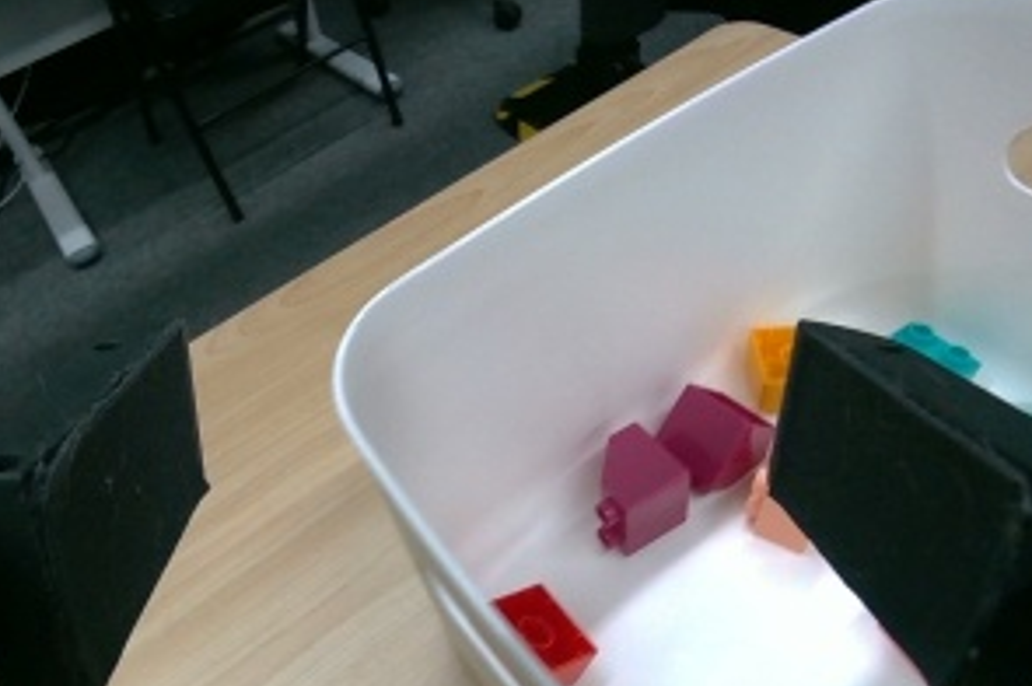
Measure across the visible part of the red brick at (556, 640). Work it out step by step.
Actual size ≈ 3.5 cm
Endpoints: (515, 591), (583, 672)
Apparent size = √((583 − 515)² + (672 − 591)²) = 106 px
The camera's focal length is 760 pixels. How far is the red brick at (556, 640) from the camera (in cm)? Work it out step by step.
Distance = focal length × actual size ÷ apparent size = 760 × 3.5 ÷ 106 = 25.1 cm
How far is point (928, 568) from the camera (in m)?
0.08
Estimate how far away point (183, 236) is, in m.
1.61
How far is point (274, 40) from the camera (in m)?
2.12
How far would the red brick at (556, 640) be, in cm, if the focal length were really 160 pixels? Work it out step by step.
Distance = focal length × actual size ÷ apparent size = 160 × 3.5 ÷ 106 = 5.3 cm
